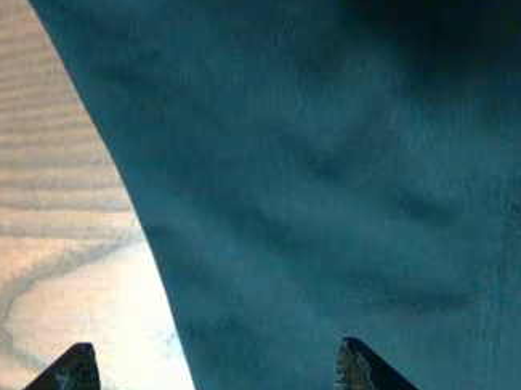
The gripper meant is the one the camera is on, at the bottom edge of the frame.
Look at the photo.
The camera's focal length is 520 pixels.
Query: depth from camera for the black trousers near [311, 48]
In inches, please. Digits only.
Result: 6
Query: I need to center on the black trousers near [311, 48]. Shift left or right?
Result: right
Query: How much up or down, in end-effector terms, separates the jaws' aim from the black trousers near [311, 48] (inches)? Digits only. Positive means up.
Result: 2
